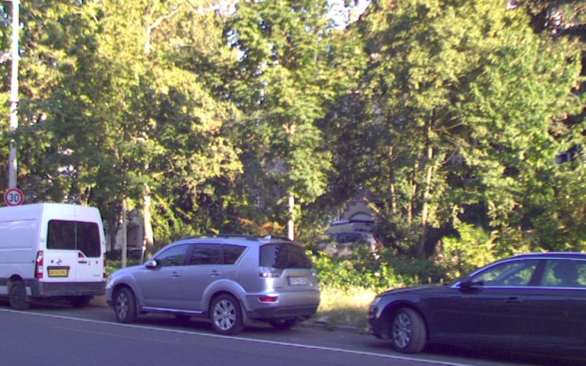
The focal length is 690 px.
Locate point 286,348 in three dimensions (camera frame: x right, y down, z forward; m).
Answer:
(-0.12, 2.52, 10.79)

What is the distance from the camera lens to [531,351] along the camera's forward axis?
8900 millimetres

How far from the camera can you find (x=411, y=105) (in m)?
21.9

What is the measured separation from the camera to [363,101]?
61.7 ft

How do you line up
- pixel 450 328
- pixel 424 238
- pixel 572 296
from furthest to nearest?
1. pixel 424 238
2. pixel 450 328
3. pixel 572 296

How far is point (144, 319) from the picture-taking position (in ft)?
42.1

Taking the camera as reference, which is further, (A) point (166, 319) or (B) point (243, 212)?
(B) point (243, 212)

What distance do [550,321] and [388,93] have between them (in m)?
10.7

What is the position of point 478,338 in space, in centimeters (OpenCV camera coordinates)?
(240, 199, 929)

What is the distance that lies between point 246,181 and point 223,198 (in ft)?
5.74

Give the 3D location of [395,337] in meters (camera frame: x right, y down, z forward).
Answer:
(1.46, 2.17, 10.13)

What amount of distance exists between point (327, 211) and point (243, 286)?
40.7 feet

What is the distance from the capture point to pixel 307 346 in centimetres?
1097

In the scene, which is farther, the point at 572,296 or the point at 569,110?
the point at 569,110

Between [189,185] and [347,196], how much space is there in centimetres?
559

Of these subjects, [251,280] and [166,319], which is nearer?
[251,280]

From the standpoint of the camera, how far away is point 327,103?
1489cm

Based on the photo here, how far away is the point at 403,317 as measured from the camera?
9949 mm

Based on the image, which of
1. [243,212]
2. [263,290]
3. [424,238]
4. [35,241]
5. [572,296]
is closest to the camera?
[572,296]

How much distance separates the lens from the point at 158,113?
1878 centimetres

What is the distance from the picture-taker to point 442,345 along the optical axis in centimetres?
960

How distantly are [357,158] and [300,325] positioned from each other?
10.7 m

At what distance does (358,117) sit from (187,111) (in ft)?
16.1
